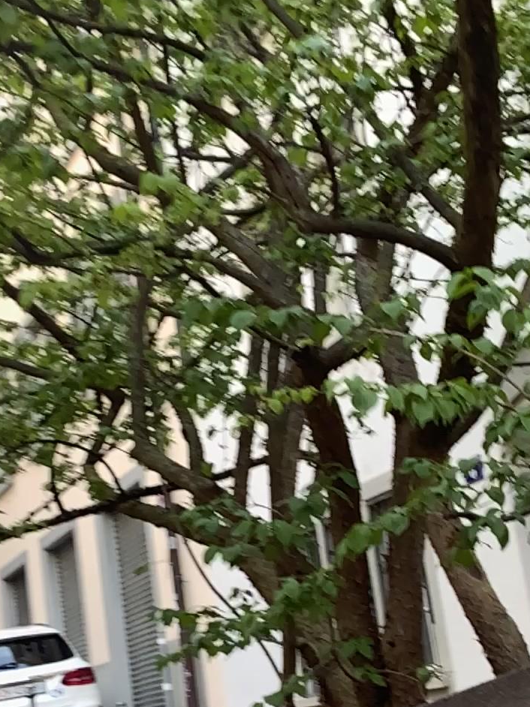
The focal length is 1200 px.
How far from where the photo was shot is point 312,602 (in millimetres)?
2141

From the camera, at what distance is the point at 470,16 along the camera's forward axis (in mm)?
2097

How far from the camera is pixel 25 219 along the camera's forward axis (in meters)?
2.62

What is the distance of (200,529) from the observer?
242 centimetres

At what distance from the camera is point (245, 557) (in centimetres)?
238
